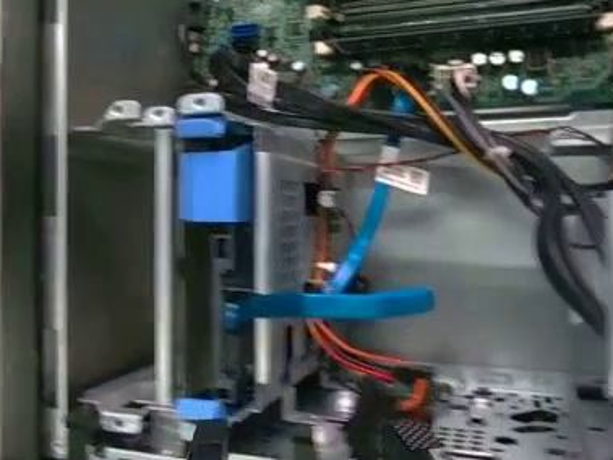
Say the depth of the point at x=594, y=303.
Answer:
22.9 cm, roughly.
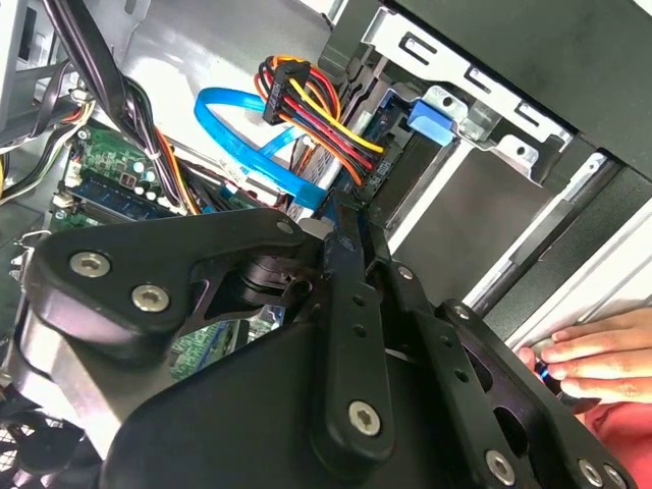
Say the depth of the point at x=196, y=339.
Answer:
38.3 cm, roughly.
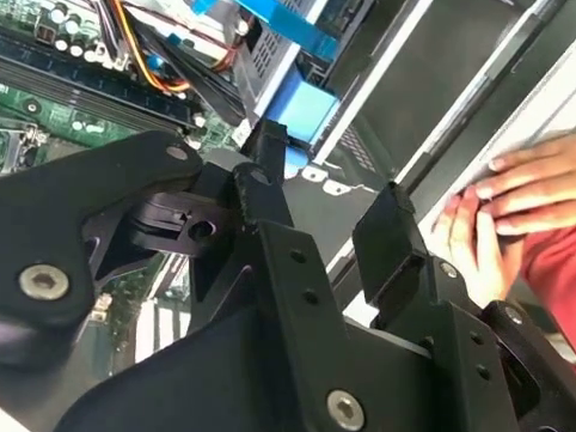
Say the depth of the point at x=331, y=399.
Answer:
6.4 cm, roughly.
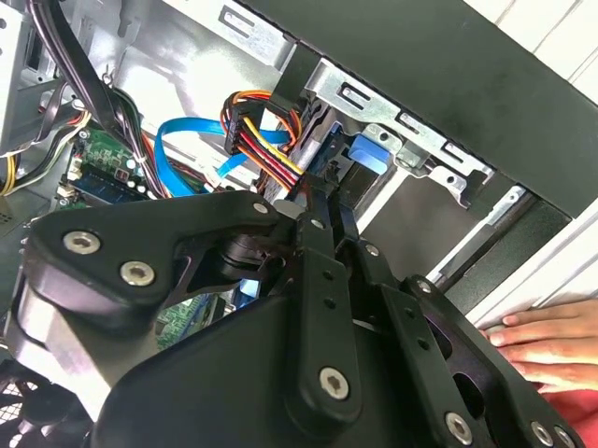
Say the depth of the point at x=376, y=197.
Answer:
16.9 cm, roughly.
